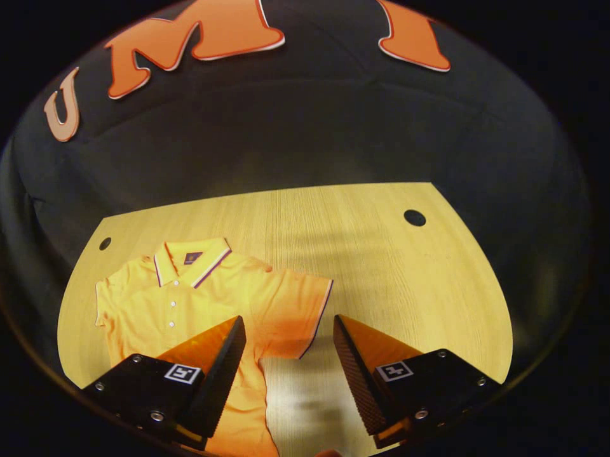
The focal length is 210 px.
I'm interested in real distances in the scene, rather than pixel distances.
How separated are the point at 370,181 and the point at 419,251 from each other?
0.239 m

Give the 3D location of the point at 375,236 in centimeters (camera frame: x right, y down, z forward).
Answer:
(13.5, 1.6, 37.2)

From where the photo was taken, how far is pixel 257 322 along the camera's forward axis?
0.837 feet

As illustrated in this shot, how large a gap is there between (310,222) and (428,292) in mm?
268

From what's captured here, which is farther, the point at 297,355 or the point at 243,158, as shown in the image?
the point at 243,158

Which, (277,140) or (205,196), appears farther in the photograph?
(205,196)

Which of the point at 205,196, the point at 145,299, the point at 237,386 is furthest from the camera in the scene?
the point at 205,196

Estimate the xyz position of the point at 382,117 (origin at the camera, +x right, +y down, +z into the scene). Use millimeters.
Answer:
(162, -252, 332)

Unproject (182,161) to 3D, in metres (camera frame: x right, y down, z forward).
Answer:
(-0.267, -0.173, 0.373)

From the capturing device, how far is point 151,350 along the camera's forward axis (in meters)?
0.190

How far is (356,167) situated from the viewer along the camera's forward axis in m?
0.449

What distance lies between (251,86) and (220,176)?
24.3 centimetres

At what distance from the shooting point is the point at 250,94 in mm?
274

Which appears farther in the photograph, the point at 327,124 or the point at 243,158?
the point at 243,158

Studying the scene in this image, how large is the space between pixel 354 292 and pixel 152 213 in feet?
1.820

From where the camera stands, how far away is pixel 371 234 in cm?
37.6

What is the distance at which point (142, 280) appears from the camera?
29.0 cm

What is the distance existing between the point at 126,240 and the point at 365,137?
0.643 meters

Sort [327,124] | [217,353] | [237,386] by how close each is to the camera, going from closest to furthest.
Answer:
1. [217,353]
2. [237,386]
3. [327,124]

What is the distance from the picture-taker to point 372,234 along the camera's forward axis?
37.6 cm

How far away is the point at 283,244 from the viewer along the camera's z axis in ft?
1.207

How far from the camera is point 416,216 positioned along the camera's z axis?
405mm

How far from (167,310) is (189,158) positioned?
352mm
